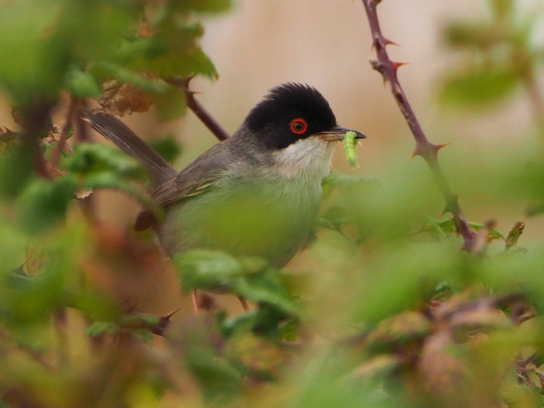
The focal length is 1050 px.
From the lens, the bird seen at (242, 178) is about 344 millimetres away.
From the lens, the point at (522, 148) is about 167 millimetres away.
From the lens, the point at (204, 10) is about 193 millimetres away.
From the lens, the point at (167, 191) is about 364 millimetres away.
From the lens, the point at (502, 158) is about 165 millimetres away.
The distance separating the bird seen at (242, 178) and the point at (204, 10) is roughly 154 millimetres.
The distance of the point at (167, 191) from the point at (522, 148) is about 211 millimetres.
